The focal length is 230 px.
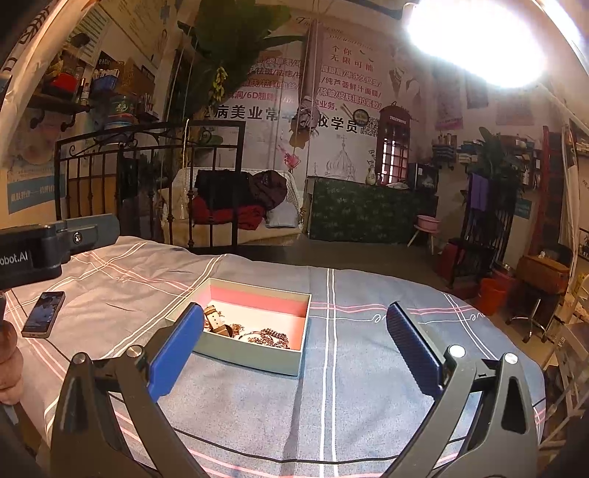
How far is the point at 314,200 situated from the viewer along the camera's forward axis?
257.7 centimetres

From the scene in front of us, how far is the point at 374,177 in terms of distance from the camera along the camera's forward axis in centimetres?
299.2

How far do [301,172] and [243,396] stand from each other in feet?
9.289

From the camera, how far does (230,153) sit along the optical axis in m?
2.593

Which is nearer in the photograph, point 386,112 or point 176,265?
point 176,265

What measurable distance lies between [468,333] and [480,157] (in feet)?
8.839

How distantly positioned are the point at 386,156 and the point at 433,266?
170.3cm

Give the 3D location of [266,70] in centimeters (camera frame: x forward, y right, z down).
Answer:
(237.0, -35.3, -218.9)

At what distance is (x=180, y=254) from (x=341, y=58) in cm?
337.3

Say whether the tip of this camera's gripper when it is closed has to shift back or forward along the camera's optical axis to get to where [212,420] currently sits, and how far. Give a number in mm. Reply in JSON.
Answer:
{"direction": "forward", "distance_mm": 43}

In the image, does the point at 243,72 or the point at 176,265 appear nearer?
the point at 176,265

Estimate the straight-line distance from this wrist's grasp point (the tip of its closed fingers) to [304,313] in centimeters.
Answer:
29.0

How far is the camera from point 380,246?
2679 mm

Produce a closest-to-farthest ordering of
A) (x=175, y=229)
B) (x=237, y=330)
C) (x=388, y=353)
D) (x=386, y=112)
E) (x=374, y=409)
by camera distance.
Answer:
(x=374, y=409)
(x=388, y=353)
(x=237, y=330)
(x=175, y=229)
(x=386, y=112)

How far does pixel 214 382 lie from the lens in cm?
23.0

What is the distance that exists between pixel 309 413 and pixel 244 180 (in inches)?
71.25

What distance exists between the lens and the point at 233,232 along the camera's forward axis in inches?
44.15

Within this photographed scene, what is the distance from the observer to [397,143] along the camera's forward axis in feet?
9.529

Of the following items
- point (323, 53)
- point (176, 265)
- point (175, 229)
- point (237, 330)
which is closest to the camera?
point (237, 330)

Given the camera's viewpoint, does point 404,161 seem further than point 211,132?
Yes

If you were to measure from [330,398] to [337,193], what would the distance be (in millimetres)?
2523

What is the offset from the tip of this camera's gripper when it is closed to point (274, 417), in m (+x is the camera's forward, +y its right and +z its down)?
(0.063, -0.022, 0.164)

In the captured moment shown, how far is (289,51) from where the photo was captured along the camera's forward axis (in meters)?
2.316

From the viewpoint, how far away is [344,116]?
2742 millimetres

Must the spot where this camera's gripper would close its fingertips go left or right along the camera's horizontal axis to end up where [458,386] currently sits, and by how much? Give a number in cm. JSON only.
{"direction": "right", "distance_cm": 4.9}

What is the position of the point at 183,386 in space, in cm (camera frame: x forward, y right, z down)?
(21.0, -13.5, 18.4)

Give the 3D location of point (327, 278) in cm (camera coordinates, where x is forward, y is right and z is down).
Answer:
(57.0, 8.8, 10.4)
